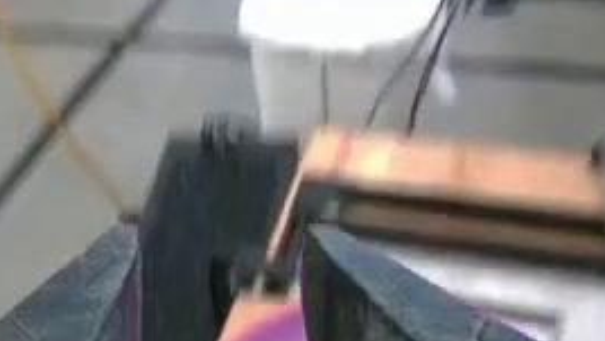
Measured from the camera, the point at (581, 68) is 2.61 meters away.
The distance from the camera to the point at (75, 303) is 0.08 meters.
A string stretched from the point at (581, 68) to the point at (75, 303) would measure 2.72 meters.
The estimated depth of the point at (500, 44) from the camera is 2.75 meters.
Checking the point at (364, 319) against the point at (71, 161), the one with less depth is the point at (364, 319).
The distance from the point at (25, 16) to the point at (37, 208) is 1.22 meters.
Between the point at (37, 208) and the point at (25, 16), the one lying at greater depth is the point at (25, 16).
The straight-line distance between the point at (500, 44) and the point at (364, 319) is 2.78 meters.
